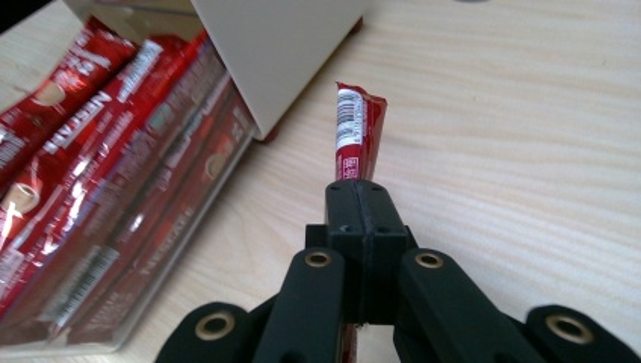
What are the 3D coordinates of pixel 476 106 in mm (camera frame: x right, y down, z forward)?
(96, -45, 199)

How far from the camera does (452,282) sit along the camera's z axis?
63 millimetres

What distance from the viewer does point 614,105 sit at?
0.18 metres

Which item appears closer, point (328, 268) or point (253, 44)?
point (328, 268)

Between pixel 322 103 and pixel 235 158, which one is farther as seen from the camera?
pixel 322 103

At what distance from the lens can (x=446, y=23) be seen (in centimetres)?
25.0

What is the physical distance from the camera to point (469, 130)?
7.50 inches

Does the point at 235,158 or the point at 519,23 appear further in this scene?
the point at 519,23

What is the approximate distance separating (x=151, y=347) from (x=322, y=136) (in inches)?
5.82

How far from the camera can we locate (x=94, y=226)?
13.0cm

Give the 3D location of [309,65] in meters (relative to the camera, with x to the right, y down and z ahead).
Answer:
(-0.007, -0.074, 0.211)

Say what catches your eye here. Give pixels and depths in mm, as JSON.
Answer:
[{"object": "red coffee stick sachet", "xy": [360, 139], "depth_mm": 127}]

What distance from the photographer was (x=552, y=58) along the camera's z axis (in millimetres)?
208

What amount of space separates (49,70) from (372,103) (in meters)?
0.39

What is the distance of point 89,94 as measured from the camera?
0.17m

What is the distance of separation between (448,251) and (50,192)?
18.9 centimetres

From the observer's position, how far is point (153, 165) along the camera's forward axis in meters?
0.14

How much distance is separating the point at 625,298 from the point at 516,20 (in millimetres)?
195
